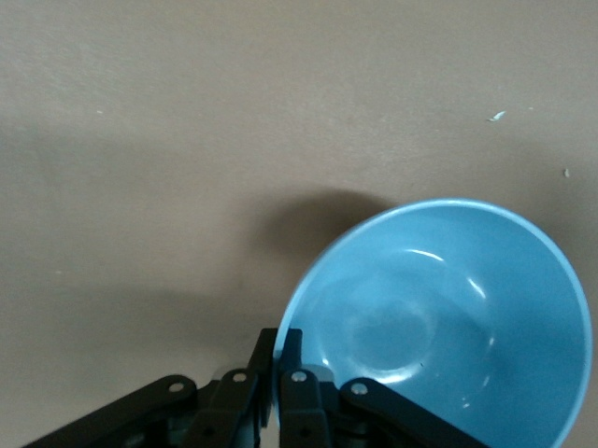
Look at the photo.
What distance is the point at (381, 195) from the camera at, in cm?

18.9 cm

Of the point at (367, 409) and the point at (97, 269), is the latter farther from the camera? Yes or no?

yes

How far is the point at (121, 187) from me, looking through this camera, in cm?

16.8 cm

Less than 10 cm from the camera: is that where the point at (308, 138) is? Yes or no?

no

